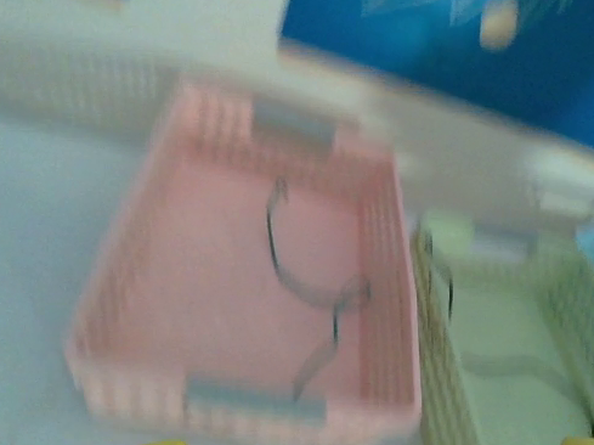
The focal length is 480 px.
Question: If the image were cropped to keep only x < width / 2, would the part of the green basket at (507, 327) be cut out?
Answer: yes

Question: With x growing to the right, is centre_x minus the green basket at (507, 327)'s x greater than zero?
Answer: no

